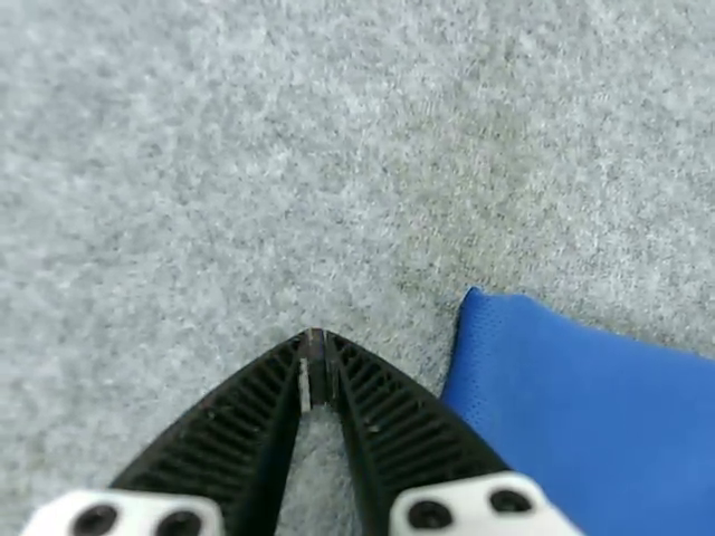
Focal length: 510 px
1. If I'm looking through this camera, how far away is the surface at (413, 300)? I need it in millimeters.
135
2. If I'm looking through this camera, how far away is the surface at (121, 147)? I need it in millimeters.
112
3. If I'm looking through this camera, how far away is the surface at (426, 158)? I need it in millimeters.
137
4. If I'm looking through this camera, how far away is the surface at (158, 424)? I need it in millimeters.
114
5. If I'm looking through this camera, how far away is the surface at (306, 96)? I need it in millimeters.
126
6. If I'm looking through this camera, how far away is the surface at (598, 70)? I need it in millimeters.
157
